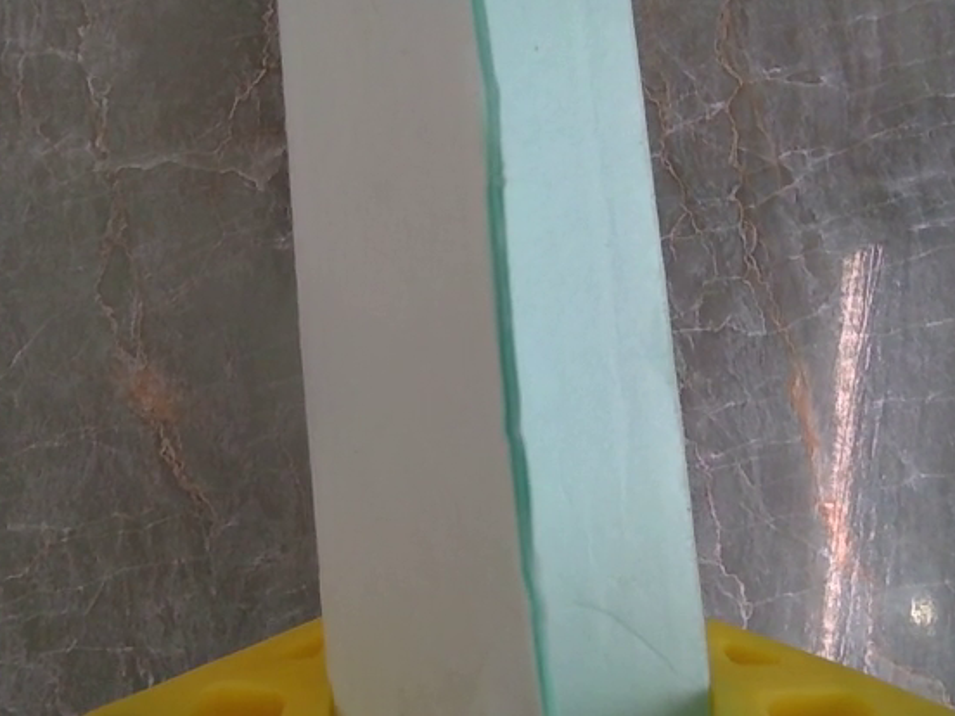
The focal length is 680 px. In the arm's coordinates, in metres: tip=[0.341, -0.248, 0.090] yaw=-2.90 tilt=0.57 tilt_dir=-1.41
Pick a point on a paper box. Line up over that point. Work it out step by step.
Paper box: pixel (493, 384)
Where the gripper would land: (527, 654)
Gap right in the image ≈ -0.004 m
Gap up in the image ≈ 0.033 m
Image right, in the arm's axes = (cos(yaw), sin(yaw)) = (cos(-2.90), sin(-2.90)) = (-0.971, -0.239)
Image up, in the arm's axes = (-sin(yaw), cos(yaw)) = (0.239, -0.971)
Move = gap right * image right + gap up * image up = -0.004 * (-0.971, -0.239) + 0.033 * (0.239, -0.971) = (0.012, -0.031) m
Target = tip + move = (0.341, -0.248) + (0.012, -0.031) = (0.353, -0.279) m
Distance to move = sqrt(0.012^2 + (-0.031)^2) = 0.033 m
Already lined up (within 0.02 m)? 0.033 >= 0.02, so no
